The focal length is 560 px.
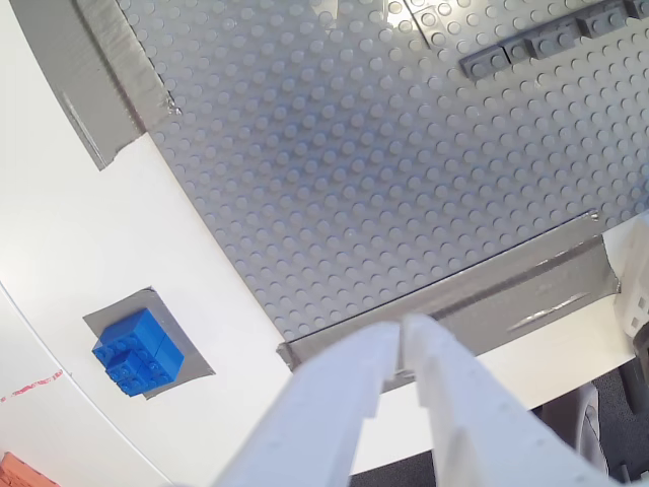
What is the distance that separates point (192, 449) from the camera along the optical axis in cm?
28.7

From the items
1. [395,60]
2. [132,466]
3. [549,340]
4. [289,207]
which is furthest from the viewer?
[132,466]

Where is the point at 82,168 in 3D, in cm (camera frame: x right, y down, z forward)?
(-12.1, -2.4, 21.7)

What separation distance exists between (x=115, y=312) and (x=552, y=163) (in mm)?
213

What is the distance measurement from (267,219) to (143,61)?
84 millimetres

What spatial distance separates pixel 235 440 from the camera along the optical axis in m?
0.28

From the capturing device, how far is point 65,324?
251mm

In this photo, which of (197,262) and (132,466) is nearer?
(197,262)

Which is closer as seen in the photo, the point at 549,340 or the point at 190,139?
the point at 190,139

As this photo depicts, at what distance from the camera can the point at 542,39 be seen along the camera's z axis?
17.3 cm

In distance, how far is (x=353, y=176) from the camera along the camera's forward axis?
217mm

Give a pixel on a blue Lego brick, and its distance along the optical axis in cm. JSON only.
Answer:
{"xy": [138, 349], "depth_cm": 23.2}

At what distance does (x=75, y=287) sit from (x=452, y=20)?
212 mm

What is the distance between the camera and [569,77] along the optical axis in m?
0.20

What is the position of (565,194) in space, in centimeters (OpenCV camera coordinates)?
(8.8, -1.2, 21.9)

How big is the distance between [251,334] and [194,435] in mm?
87

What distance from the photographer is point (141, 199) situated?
223 mm

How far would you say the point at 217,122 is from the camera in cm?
20.7
